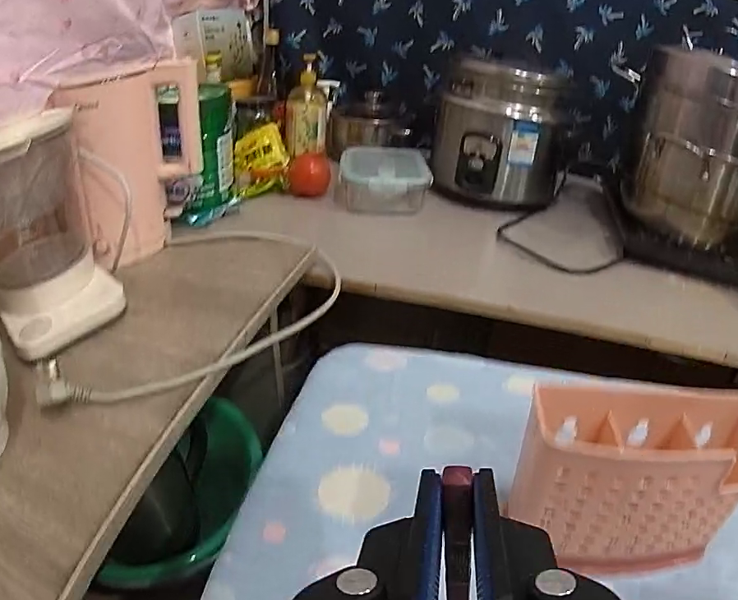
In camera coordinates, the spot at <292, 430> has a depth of 18.8 inches.
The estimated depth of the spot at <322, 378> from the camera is 21.6 inches.
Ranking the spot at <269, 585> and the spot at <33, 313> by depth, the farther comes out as the spot at <33, 313>.
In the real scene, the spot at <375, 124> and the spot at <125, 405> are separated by 30.7 inches, point to point.
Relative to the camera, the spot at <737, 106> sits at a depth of 22.3 inches.
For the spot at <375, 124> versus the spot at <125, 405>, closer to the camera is the spot at <125, 405>.
